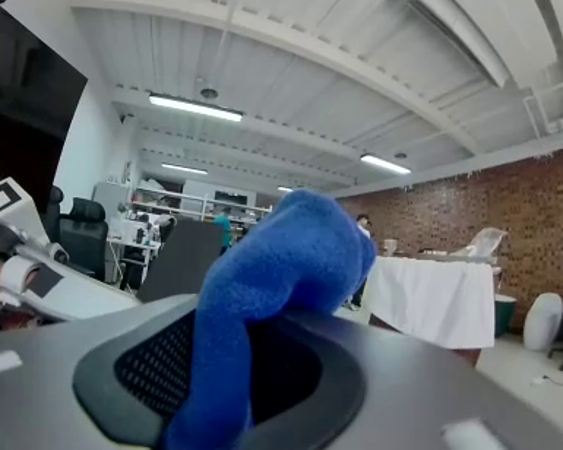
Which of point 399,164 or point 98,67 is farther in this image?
point 399,164

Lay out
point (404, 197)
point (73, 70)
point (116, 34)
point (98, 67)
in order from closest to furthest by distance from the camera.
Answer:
1. point (73, 70)
2. point (116, 34)
3. point (98, 67)
4. point (404, 197)

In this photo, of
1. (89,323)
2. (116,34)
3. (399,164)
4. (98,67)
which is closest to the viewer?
(89,323)

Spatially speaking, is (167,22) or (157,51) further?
(157,51)

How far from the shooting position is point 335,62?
174.9 cm

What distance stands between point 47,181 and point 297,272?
1096 millimetres

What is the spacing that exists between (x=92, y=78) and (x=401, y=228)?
18.812 ft

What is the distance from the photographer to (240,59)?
1.936m

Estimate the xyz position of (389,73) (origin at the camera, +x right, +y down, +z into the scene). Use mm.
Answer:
(1267, -1565, 2045)

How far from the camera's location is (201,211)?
4320 millimetres

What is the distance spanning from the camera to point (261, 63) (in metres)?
2.011

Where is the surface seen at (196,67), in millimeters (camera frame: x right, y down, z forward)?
(-917, -1832, 2031)

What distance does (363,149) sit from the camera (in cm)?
404.4

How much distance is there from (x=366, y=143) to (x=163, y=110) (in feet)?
11.671

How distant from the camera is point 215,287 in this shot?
0.080 m

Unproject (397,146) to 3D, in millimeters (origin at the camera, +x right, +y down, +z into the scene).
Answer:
(2117, -1315, 3744)

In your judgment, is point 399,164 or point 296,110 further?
point 399,164

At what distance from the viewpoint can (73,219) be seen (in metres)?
1.185

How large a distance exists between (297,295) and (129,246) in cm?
302.0

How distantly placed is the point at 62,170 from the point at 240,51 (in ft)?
7.576

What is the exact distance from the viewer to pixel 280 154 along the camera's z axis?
451.4cm

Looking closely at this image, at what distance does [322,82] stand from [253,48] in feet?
2.970

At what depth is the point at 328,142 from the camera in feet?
12.413
